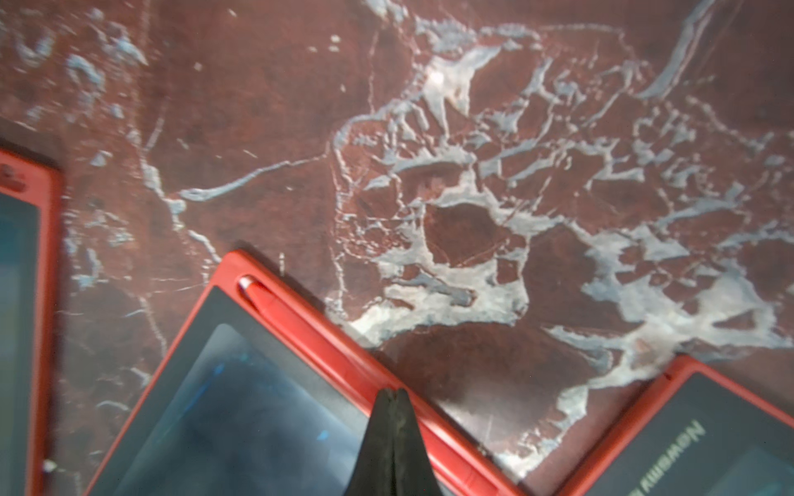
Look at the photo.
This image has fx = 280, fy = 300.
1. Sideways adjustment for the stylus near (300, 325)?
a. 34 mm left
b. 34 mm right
a
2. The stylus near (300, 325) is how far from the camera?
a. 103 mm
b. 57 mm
a
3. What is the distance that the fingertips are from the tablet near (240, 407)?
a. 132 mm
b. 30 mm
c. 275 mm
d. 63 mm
d
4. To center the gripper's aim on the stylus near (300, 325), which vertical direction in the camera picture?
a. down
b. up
b
